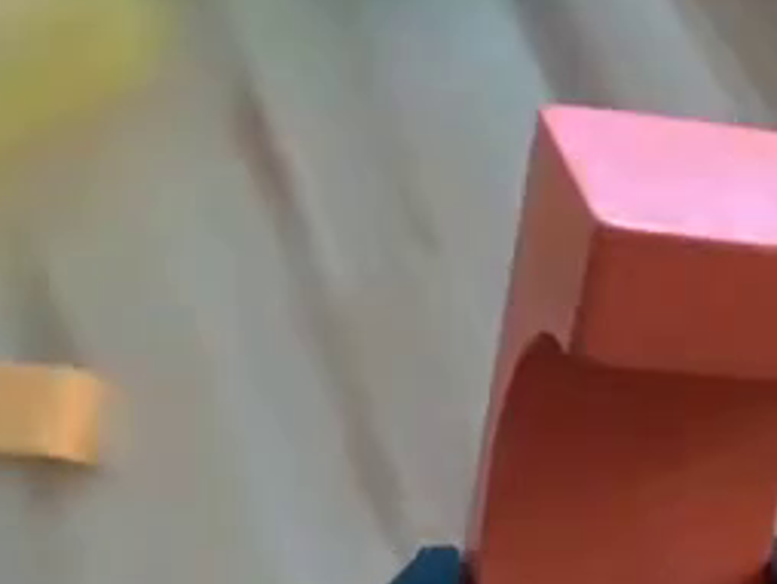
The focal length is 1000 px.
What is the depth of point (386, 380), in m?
0.30
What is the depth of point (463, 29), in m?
0.32
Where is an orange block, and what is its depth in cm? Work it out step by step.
Pixel: (16, 411)
Edge pixels: (11, 454), (20, 366)
Span in the image = √((20 − 11)² + (454 − 366)²) = 88 px
Actual span ≈ 3.0 cm
Depth = focal length × actual span / span in the image = 1000 × 3.0 / 88 = 34.1 cm
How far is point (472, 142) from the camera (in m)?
0.31
